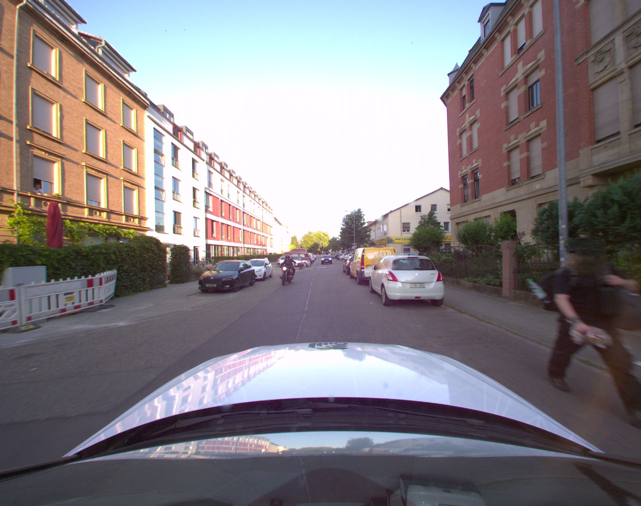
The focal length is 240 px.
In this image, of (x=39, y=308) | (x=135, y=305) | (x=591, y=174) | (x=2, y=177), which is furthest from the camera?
(x=2, y=177)

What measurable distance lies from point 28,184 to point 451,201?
92.6 feet

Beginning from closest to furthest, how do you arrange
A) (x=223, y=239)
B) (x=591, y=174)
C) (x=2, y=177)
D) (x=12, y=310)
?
(x=12, y=310) < (x=591, y=174) < (x=2, y=177) < (x=223, y=239)

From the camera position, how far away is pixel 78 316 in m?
6.98

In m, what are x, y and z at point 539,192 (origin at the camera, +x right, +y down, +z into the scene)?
(11.19, -3.07, 12.52)

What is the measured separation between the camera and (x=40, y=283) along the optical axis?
6906 mm

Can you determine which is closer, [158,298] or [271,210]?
[158,298]

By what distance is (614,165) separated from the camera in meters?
8.40

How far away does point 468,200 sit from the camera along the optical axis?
1853cm

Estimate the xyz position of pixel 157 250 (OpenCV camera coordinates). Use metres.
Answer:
(-8.50, -0.06, 12.16)

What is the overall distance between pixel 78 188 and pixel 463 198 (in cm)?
2740

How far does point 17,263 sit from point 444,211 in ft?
144

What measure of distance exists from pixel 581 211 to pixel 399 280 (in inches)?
161

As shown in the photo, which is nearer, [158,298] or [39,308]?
[39,308]

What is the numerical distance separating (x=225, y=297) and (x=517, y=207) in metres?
16.6

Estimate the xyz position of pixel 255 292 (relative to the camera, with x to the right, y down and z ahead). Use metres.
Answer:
(-3.13, 1.82, 10.82)

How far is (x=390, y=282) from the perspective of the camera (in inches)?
267

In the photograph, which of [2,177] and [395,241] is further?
[395,241]

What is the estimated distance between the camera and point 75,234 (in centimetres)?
1479

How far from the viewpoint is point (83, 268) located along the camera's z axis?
849 centimetres

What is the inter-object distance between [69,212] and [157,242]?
26.0 ft

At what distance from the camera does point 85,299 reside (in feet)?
23.9

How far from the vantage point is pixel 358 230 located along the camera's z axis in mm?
41486
